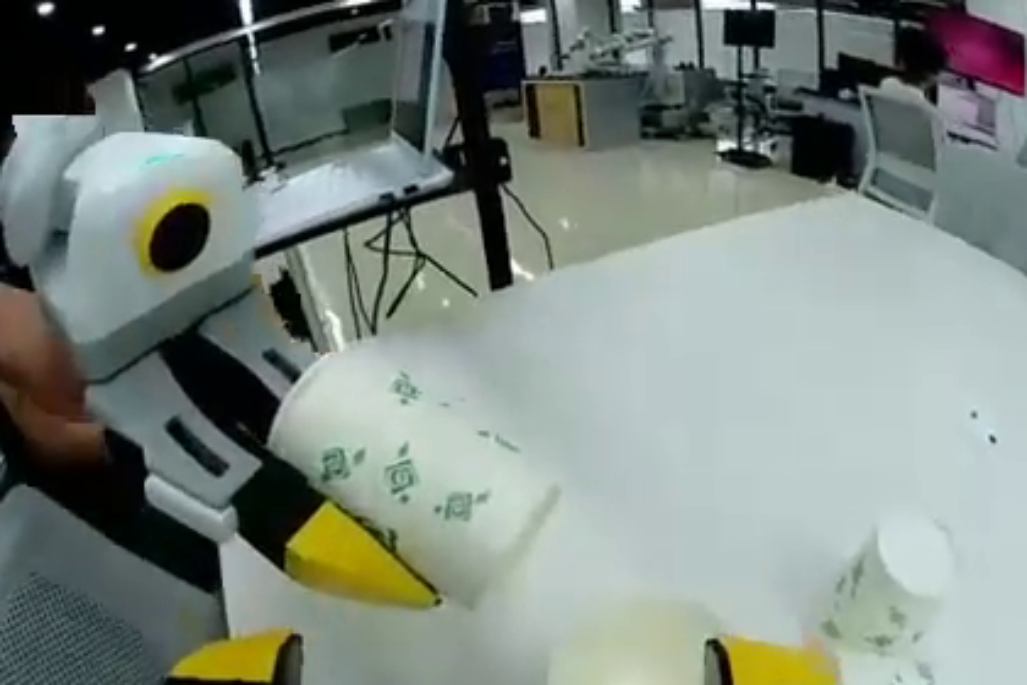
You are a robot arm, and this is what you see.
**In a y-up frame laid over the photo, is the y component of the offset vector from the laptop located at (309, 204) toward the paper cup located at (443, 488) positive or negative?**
negative

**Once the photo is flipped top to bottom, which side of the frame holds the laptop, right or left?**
left

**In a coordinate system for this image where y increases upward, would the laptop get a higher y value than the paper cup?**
yes

